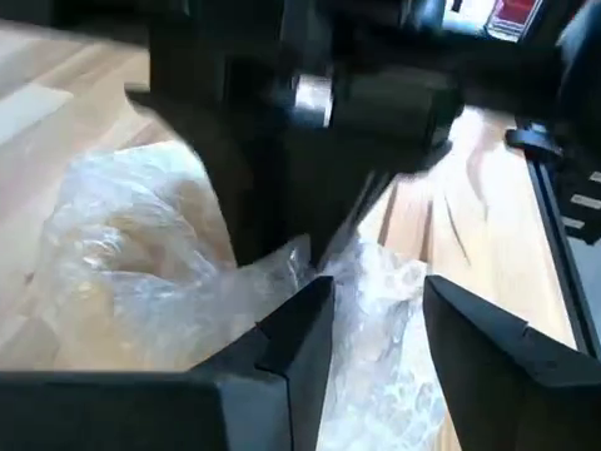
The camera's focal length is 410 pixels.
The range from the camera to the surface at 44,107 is 35.3 centimetres.
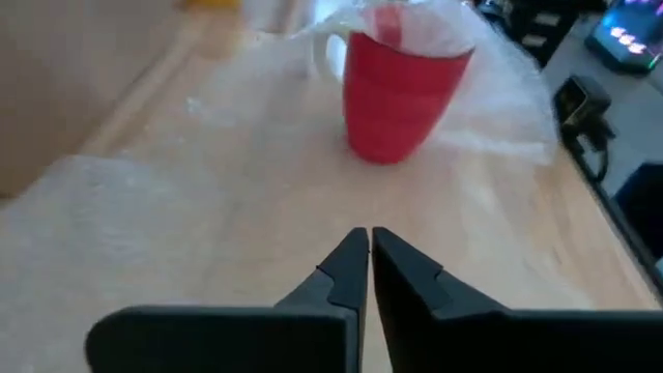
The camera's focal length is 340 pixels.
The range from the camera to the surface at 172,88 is 33.6 centimetres.
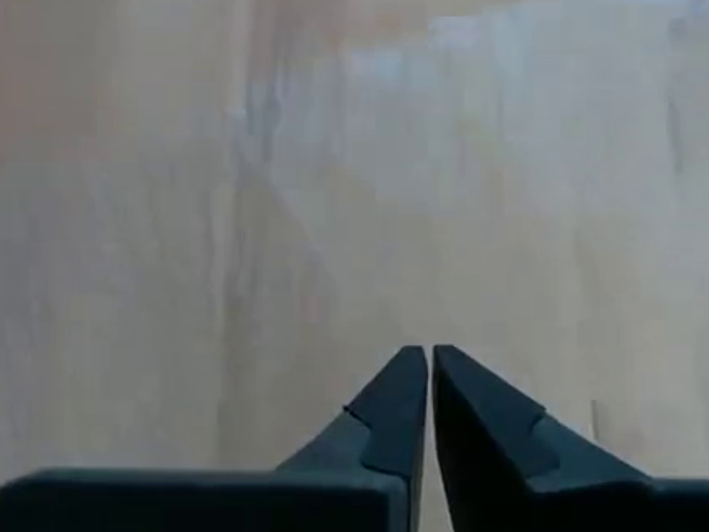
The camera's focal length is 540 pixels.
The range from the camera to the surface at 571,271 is 19.0 centimetres.
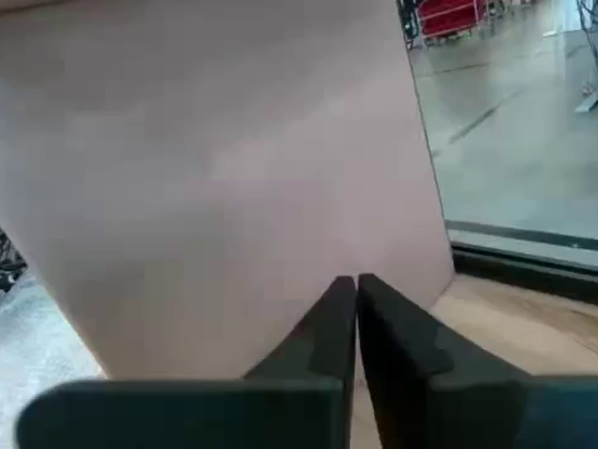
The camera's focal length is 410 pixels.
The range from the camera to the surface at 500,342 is 27.3 centimetres.
